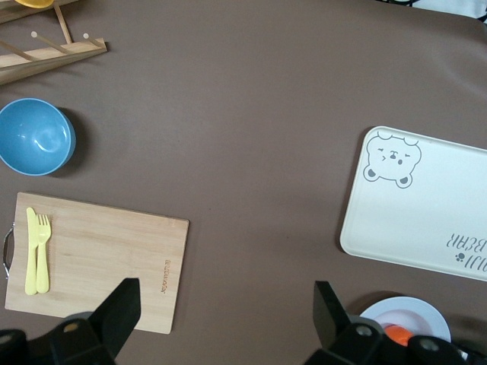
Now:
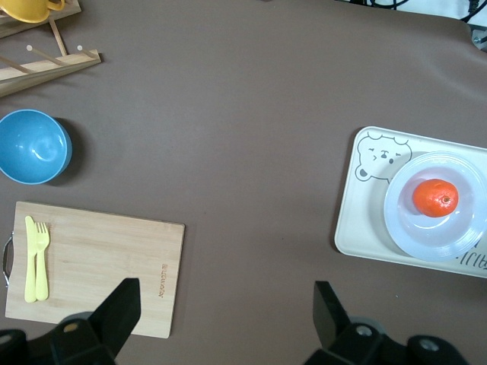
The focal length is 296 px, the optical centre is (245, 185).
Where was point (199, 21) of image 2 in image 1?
[209, 12]
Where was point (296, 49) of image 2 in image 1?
[308, 44]
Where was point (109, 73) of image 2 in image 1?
[115, 63]
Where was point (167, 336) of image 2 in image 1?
[168, 332]
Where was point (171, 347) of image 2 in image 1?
[172, 343]
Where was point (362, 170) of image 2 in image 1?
[370, 170]
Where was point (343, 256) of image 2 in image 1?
[348, 256]
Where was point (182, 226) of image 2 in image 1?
[186, 222]
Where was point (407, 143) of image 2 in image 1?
[417, 144]
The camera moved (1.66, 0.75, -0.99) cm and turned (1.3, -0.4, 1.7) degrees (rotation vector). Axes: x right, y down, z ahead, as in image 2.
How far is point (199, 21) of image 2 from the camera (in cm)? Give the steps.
Same point in image 1: (209, 12)
Lens distortion: small
Without the rotation = (209, 12) rotated by (-1.3, 0.4, -1.7) degrees = (207, 22)
Disparity in x = 207 − 199 = 8 px, too small to triangulate
Estimated depth ≈ 57.4 cm
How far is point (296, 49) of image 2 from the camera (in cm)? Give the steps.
Same point in image 1: (308, 44)
Lens distortion: small
Without the rotation = (308, 44) rotated by (-1.3, 0.4, -1.7) degrees = (305, 50)
Disparity in x = 305 − 296 = 9 px, too small to triangulate
Estimated depth ≈ 58.5 cm
